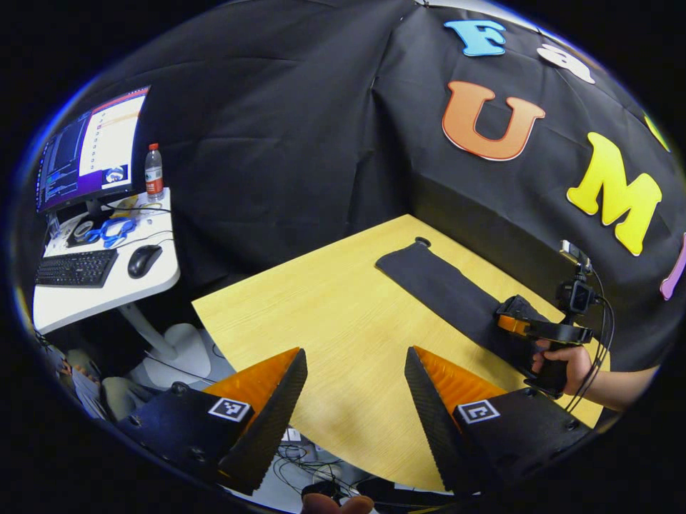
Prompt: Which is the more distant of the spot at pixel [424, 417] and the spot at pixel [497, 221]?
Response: The spot at pixel [497, 221]

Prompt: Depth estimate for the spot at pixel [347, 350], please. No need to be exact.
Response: 32 cm

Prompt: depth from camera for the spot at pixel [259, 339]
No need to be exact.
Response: 30 cm

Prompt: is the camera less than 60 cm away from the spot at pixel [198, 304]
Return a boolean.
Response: True

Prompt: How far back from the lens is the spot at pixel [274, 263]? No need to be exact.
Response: 96 cm

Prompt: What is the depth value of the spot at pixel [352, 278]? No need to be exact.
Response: 46 cm

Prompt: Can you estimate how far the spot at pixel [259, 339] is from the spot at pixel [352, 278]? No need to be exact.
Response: 23 cm

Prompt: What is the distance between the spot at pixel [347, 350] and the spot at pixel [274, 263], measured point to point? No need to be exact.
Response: 72 cm

